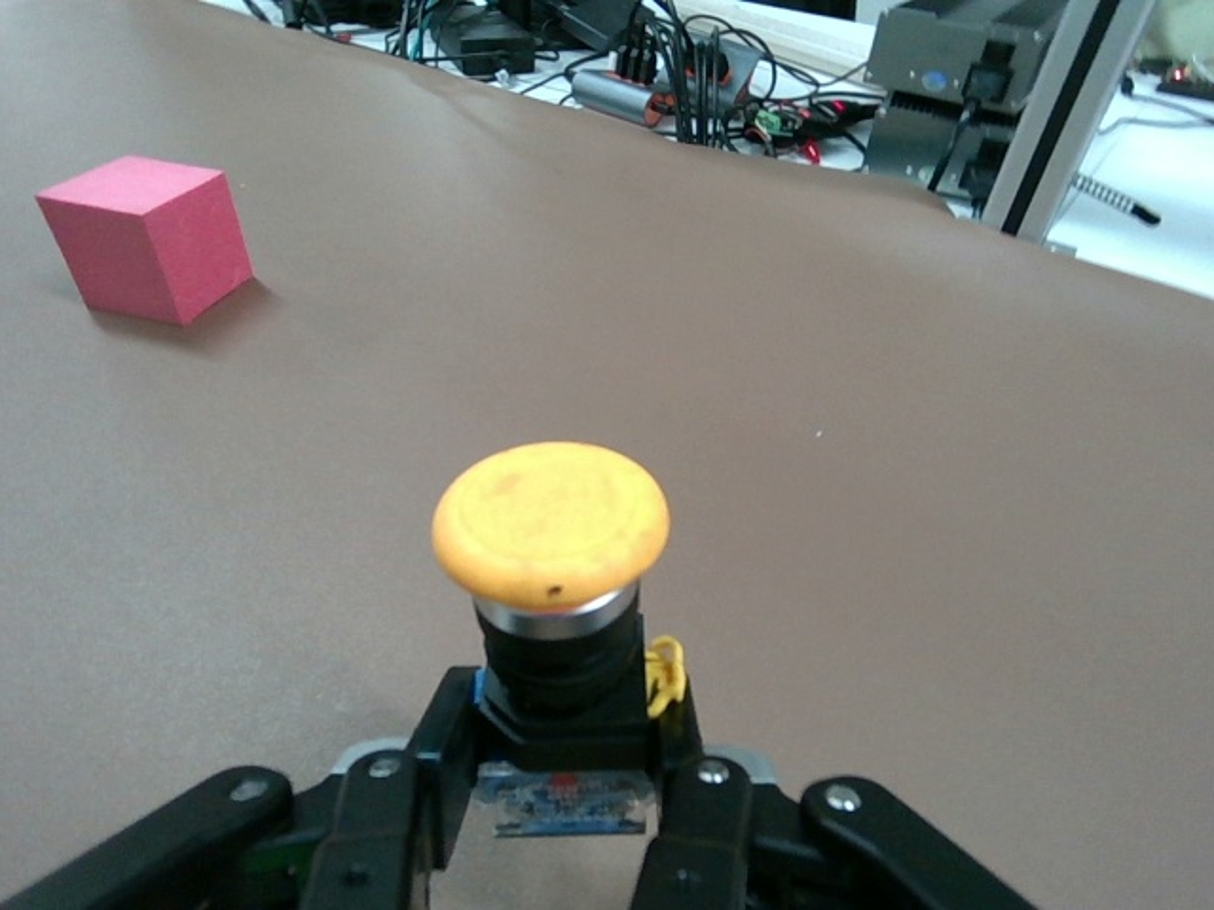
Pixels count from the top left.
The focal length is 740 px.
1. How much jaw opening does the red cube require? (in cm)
8.5cm
